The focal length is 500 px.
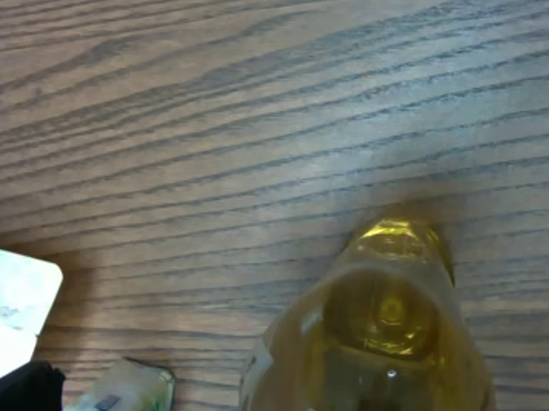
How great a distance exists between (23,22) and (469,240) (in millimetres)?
216

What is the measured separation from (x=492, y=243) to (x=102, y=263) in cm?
16.7

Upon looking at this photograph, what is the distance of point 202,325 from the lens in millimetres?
220

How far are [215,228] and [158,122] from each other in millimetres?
52

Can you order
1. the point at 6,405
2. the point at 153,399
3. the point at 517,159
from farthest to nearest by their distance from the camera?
the point at 153,399 > the point at 517,159 > the point at 6,405

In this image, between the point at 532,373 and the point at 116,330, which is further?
the point at 116,330

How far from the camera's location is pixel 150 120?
221 mm

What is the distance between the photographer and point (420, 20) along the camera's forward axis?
0.19 metres

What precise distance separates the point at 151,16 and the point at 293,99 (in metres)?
0.07

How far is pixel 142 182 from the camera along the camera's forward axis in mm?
224

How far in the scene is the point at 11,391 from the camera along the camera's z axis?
0.275ft

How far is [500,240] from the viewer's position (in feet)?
0.61

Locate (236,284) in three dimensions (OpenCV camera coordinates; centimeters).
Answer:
(-1.5, 3.3, 21.5)

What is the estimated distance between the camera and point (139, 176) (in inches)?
8.83

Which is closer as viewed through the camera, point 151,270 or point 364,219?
point 364,219

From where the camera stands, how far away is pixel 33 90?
0.775 ft

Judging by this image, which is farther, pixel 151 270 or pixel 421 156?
pixel 151 270

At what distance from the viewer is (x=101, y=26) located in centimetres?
22.5

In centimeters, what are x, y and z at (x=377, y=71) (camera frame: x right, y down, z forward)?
(4.1, -5.3, 19.4)

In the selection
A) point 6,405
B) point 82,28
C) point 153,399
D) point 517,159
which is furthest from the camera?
point 82,28

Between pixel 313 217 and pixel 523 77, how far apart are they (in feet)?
0.32

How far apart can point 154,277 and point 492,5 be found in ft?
0.58

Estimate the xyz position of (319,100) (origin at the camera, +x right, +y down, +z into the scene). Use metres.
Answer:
(0.019, -0.042, 0.201)
